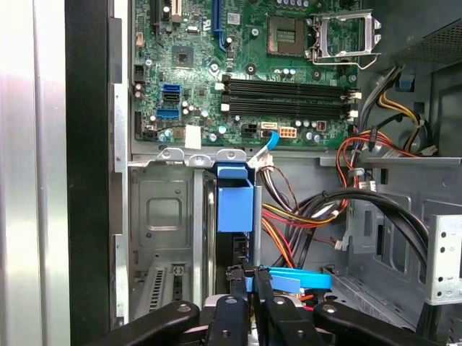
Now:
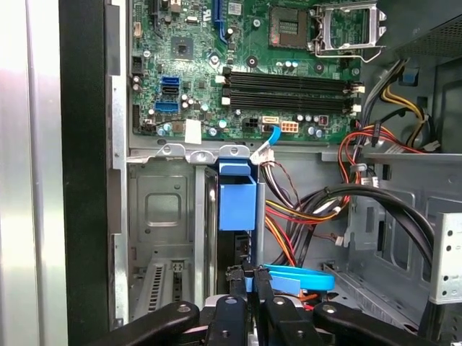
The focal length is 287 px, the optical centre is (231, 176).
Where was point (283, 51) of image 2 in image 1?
[281, 59]
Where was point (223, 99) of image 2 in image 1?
[222, 105]
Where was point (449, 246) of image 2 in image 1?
[443, 248]
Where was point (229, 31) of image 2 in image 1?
[229, 40]
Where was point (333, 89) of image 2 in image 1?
[330, 95]
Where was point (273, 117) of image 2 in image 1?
[271, 123]
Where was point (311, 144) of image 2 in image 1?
[309, 149]
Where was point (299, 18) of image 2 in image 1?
[297, 27]
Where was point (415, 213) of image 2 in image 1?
[411, 215]
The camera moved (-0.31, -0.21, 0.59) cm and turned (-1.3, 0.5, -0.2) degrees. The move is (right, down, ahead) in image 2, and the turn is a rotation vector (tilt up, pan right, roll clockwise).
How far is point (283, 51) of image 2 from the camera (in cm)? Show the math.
Match in image 1: (281, 59)
Lens distortion: small
Corrected for the turn = (281, 59) rotated by (1.3, -0.5, 0.2) degrees = (279, 52)
Disparity in x = 279 − 283 = -4 px, too small to triangulate
Estimated depth ≈ 30.5 cm
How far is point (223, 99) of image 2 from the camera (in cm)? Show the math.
Match in image 1: (222, 105)
Lens distortion: small
Corrected for the turn = (222, 105) rotated by (1.3, -0.5, 0.2) degrees = (220, 98)
Disparity in x = 220 − 223 = -3 px, too small to triangulate
Estimated depth ≈ 27.4 cm
